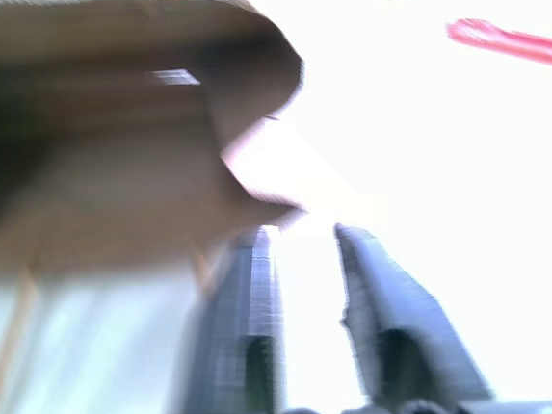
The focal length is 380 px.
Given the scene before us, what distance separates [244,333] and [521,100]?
1.175 ft

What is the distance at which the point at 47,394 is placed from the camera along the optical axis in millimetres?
133

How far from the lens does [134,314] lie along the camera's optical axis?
0.155m

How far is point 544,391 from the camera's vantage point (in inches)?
6.07

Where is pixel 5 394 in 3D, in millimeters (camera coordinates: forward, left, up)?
(131, 97, -67)

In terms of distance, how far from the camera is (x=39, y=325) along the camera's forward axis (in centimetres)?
14.9

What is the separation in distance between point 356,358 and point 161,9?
15.6cm

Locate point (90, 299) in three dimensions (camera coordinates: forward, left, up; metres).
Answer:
(0.158, 0.079, -0.040)

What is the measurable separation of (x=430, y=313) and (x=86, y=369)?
13.1 cm

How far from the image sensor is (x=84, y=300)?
0.515 ft

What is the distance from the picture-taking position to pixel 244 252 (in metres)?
0.079

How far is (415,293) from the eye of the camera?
2.73 inches

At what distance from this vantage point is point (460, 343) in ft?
0.204

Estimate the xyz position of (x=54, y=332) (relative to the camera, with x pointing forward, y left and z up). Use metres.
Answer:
(0.147, 0.089, -0.050)

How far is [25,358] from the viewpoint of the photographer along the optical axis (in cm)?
14.0

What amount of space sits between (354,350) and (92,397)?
11.0 centimetres
